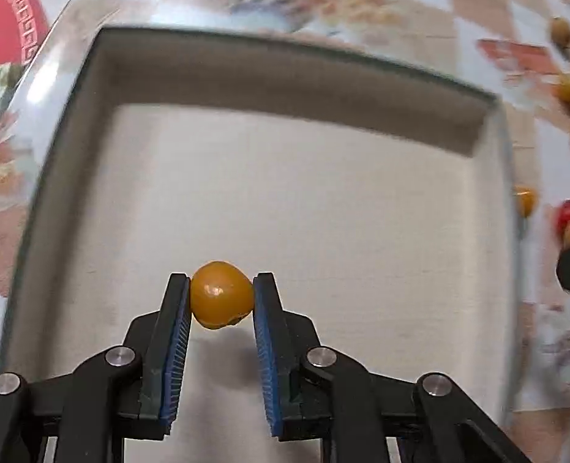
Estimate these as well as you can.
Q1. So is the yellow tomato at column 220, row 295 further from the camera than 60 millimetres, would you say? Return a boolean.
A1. true

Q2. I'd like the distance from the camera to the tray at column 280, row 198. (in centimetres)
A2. roughly 17.1 centimetres

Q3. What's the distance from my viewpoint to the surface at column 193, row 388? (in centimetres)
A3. roughly 14.6 centimetres

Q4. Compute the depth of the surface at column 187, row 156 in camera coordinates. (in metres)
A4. roughly 0.169 metres

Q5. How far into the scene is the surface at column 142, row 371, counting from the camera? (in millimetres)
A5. roughly 78 millimetres

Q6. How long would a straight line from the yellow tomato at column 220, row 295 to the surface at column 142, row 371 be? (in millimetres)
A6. roughly 39 millimetres

